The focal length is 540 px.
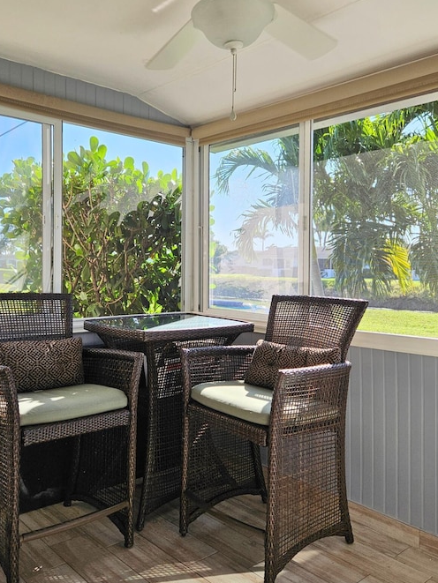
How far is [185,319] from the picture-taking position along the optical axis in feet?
10.5

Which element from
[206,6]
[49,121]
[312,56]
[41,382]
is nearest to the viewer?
[206,6]

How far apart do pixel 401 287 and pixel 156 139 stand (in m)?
1.83

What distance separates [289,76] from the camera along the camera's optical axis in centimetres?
282

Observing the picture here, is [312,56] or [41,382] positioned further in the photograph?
[41,382]

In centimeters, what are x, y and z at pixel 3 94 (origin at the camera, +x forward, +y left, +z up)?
(270, 111, 101)

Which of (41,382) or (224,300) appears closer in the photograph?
(41,382)

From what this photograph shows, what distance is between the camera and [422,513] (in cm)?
252

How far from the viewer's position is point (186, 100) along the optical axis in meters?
3.28

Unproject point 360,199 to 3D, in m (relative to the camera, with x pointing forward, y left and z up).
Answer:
(2.81, -0.74, 0.48)

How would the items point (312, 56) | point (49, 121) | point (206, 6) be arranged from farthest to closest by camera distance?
1. point (49, 121)
2. point (312, 56)
3. point (206, 6)

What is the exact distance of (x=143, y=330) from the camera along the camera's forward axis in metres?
2.63

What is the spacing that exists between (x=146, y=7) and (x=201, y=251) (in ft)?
5.89

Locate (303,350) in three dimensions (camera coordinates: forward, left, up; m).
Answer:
(2.49, -0.39, -0.27)

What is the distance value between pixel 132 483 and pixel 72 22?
207cm

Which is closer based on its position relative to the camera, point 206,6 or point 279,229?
point 206,6

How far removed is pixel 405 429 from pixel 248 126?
196 cm

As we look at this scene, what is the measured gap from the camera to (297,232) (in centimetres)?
313

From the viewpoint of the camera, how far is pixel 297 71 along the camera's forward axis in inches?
108

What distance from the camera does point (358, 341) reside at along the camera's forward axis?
2740 mm

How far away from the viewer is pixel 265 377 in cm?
255

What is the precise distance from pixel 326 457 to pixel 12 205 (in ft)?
6.69

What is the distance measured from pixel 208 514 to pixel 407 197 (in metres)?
1.84
